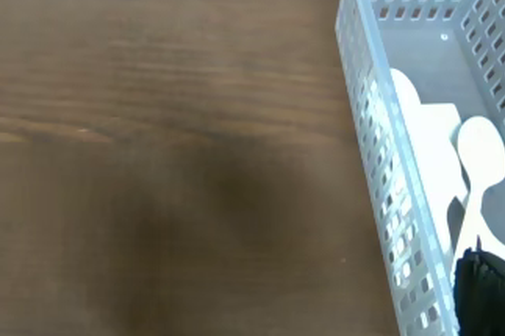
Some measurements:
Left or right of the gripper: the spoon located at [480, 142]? For the spoon located at [480, 142], it's right.
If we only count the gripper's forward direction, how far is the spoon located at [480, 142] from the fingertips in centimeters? Still 23.5 centimeters.
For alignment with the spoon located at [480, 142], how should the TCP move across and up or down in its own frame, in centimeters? It's 19.0 centimeters to the right and 11.1 centimeters down in the gripper's frame.
